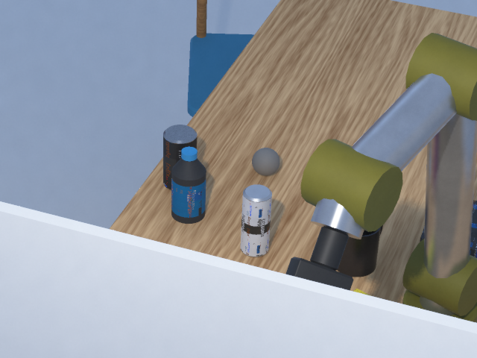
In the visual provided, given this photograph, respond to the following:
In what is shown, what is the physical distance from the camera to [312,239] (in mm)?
2476

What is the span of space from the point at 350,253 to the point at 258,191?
201 millimetres

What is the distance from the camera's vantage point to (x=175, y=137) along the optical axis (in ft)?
8.288

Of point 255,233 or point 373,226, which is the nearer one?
point 373,226

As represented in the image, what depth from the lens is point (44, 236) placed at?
1.781 m

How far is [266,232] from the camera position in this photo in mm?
2398

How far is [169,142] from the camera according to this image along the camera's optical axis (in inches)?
99.30

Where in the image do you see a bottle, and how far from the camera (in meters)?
(188, 188), 2.455 meters

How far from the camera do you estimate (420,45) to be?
6.362 ft

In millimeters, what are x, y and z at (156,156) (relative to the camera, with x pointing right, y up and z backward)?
(-251, 69, -3967)

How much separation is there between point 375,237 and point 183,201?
37.7 cm

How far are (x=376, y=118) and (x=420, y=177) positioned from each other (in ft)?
0.761

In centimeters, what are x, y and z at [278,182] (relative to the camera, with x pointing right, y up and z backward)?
(8.0, -0.7, -262.8)

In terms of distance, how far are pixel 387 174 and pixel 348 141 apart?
3.036ft

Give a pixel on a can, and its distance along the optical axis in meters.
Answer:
[256, 220], 2.372 meters

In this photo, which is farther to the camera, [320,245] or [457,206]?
[457,206]

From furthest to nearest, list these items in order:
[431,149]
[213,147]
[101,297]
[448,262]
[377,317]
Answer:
1. [213,147]
2. [448,262]
3. [431,149]
4. [101,297]
5. [377,317]

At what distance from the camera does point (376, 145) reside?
6.132ft

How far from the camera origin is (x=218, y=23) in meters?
4.677
